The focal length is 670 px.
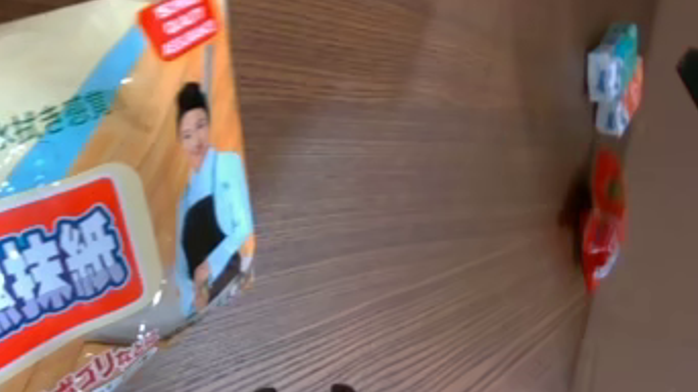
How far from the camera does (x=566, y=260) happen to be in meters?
0.725

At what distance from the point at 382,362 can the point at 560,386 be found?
515mm

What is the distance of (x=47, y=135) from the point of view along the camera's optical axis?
0.527ft

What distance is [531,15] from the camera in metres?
0.480

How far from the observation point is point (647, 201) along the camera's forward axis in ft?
2.877

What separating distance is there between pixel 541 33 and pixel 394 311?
245 mm

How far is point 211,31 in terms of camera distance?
201mm

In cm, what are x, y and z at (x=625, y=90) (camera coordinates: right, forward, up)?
(27.1, 66.5, 10.4)

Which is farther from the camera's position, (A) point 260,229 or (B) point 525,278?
(B) point 525,278

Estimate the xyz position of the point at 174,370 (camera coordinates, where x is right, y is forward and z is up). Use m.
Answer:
(-0.071, 0.267, -0.071)

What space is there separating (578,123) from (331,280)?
0.385m

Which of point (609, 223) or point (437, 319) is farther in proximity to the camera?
point (609, 223)

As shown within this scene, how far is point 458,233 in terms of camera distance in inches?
18.43

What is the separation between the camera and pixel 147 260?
0.617ft

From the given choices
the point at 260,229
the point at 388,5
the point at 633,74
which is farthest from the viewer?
the point at 633,74

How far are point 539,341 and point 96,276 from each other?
624 millimetres

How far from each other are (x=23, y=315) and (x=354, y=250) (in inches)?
8.52

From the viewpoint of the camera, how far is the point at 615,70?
0.622 m

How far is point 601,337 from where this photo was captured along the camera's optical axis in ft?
2.997

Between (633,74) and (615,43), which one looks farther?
(633,74)

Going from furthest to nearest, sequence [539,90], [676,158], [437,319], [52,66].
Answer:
[676,158], [539,90], [437,319], [52,66]

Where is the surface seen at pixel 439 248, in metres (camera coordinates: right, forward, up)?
(0.060, 0.448, -0.035)

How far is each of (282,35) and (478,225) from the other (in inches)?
10.54
